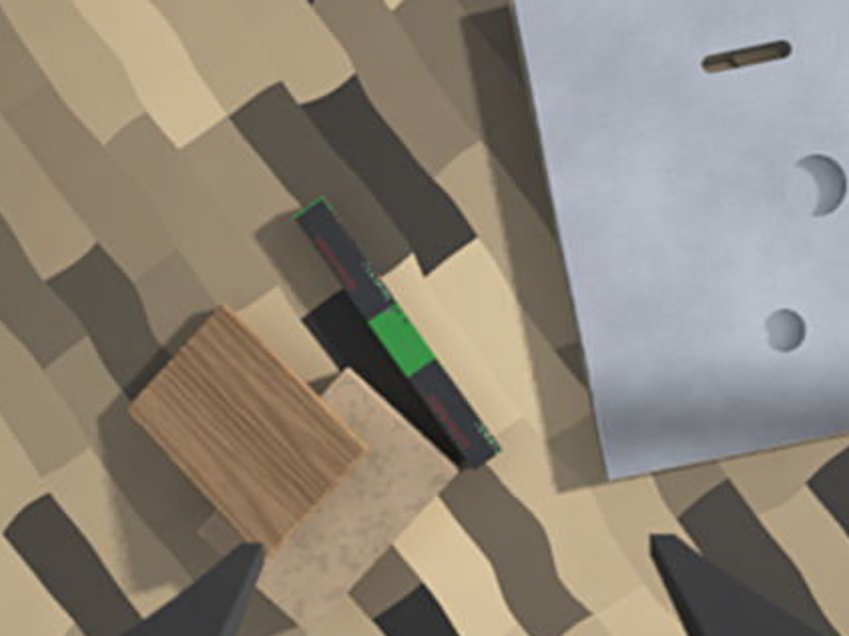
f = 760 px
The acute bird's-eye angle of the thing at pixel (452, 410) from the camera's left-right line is 55°.
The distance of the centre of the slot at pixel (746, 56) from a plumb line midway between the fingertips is 16.4 cm.
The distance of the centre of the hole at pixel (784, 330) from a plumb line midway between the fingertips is 12.0 cm.
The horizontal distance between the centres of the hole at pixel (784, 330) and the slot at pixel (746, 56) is 9.4 cm.
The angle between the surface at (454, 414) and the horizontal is 0°.
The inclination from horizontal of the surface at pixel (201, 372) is 14°.
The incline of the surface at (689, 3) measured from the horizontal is 0°.
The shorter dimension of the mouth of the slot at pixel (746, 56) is 0.6 cm.
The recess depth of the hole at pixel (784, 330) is 0.5 cm.
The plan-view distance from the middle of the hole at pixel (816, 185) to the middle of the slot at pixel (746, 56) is 5.0 cm.
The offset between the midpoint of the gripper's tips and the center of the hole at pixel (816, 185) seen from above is 15.1 cm.
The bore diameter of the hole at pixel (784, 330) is 1.5 cm.
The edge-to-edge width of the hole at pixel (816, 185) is 2.1 cm.
